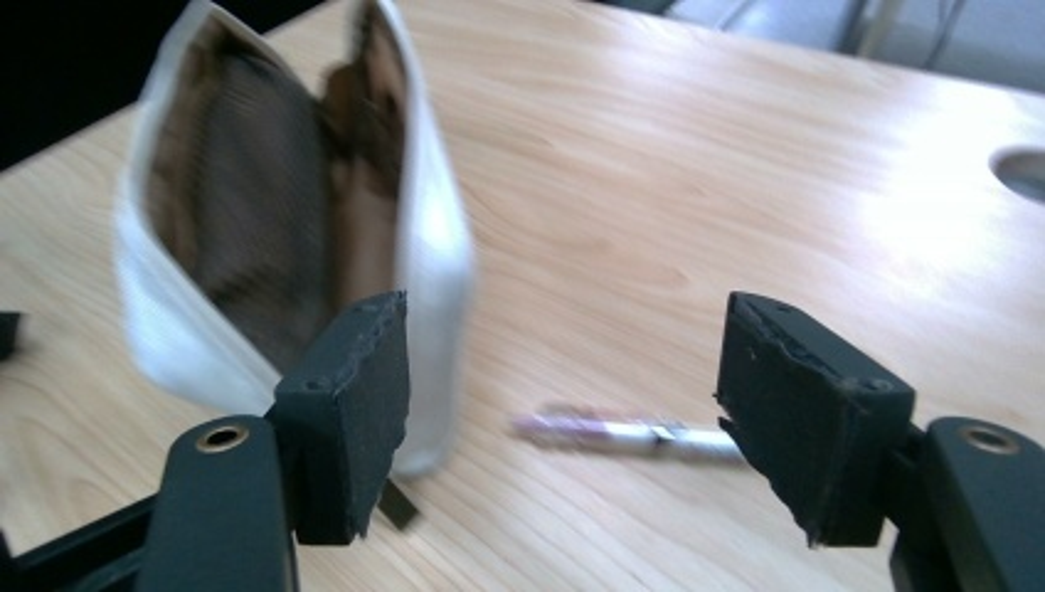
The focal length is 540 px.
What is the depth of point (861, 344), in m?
0.225
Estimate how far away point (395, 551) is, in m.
0.188
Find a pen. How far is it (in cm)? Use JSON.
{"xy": [563, 425], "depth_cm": 21.3}
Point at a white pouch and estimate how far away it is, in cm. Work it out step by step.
Position in the image: (198, 356)
Edges: (119, 204), (472, 247)
Size in the image = sqrt((472 - 119)^2 + (247 - 204)^2) = 356 px
Physical size: about 9.0 cm
Depth = focal length * physical size / size in the image = 540 * 9.0 / 356 = 13.7 cm
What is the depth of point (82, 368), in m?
0.250
